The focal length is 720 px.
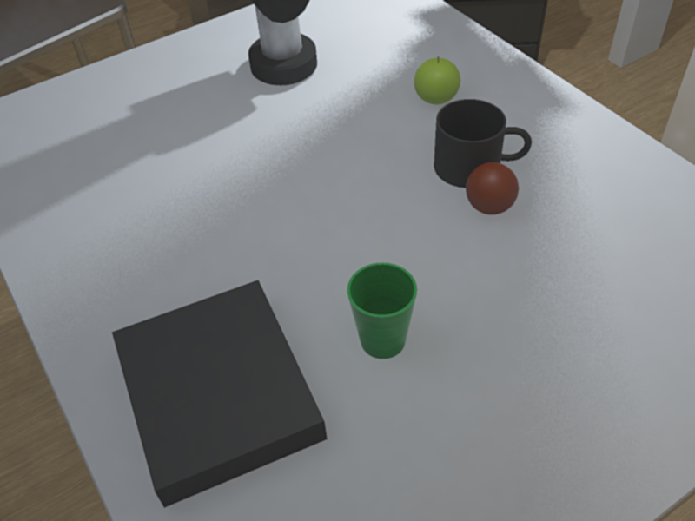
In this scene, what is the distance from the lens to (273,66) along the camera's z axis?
112.2 centimetres

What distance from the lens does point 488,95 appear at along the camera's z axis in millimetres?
1104

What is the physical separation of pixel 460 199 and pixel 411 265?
0.133m

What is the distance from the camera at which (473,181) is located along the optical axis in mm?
905

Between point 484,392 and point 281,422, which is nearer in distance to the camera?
point 281,422

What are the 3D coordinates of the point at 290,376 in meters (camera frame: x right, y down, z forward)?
(-0.059, 0.120, 0.747)

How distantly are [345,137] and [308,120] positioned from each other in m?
0.070

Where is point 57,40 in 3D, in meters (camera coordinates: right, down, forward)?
(-0.707, -0.537, 1.765)

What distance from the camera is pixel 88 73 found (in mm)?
1196

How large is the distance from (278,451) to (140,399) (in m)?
0.152

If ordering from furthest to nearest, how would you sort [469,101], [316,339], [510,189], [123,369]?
[469,101]
[510,189]
[316,339]
[123,369]

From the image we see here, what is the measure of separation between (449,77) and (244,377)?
1.812ft

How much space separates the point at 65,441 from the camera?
5.087ft

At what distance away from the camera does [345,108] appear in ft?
3.613

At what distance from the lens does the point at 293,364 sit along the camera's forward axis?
0.756 metres

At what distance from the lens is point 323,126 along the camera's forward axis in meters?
1.075

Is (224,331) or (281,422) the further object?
(224,331)
